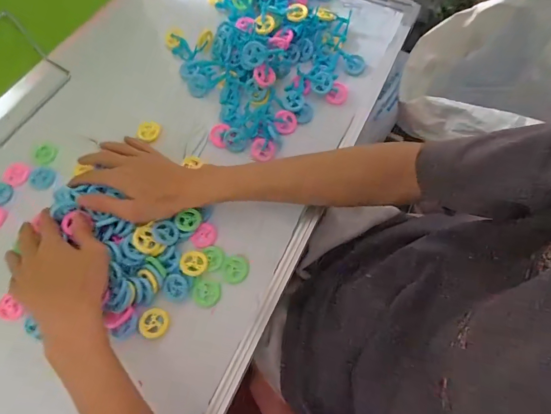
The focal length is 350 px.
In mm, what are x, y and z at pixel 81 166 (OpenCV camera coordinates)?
(-244, -51, 435)

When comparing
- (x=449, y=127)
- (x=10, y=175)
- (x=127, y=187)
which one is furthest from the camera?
(x=449, y=127)

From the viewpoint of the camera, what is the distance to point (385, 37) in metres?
0.517

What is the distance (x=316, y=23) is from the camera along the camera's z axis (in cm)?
49.2

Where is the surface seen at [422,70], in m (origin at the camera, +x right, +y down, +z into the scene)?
(0.224, -0.207, 0.527)

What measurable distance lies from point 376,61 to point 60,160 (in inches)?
17.56

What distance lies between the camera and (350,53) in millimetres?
491

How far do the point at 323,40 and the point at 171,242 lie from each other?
1.149 ft

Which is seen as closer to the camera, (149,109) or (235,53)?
(235,53)

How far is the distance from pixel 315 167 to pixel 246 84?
0.166 meters

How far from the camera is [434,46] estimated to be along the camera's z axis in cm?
54.6

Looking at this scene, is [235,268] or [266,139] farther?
[266,139]

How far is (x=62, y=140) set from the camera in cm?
45.0

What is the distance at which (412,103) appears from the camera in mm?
509

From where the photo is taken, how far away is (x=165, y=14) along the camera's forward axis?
550 millimetres

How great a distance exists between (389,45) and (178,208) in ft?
1.223

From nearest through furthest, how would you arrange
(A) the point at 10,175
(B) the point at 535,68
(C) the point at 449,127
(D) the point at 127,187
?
(D) the point at 127,187, (A) the point at 10,175, (C) the point at 449,127, (B) the point at 535,68

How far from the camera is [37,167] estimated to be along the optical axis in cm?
43.8

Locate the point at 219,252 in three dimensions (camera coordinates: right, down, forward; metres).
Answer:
(-0.064, 0.052, 0.397)

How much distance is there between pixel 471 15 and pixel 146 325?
0.586m

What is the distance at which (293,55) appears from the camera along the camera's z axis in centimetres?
49.7

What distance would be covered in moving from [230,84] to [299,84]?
0.307 ft

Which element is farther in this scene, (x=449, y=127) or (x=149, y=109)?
(x=149, y=109)
